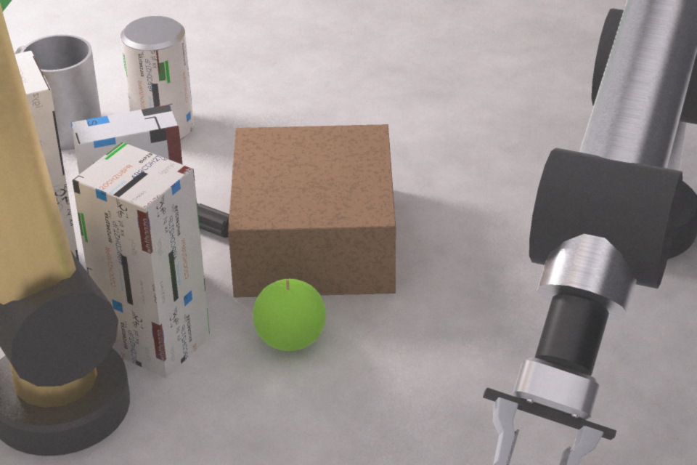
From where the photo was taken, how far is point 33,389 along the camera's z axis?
1.186m

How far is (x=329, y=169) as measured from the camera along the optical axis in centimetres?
137.5

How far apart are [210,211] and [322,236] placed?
0.521 ft

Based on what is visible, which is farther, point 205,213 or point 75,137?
point 205,213

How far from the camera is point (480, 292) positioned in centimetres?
135.4

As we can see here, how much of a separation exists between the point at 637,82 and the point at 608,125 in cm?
5.2

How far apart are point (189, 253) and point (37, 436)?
0.640ft

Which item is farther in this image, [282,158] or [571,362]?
[282,158]

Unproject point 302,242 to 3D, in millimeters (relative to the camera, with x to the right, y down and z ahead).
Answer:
(-41, 9, 1314)

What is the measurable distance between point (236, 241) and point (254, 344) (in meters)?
0.094

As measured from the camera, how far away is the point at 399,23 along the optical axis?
5.722ft

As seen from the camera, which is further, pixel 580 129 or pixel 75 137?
pixel 580 129

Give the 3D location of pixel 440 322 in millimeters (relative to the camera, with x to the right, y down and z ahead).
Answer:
(83, 81, 1323)

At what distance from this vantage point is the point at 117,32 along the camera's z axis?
1738 millimetres

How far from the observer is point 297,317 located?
1.258 metres

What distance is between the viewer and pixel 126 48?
1.487 m

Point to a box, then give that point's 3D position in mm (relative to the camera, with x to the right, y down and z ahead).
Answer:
(145,253), at (-164, 17, 1188)

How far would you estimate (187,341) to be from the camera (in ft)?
4.200
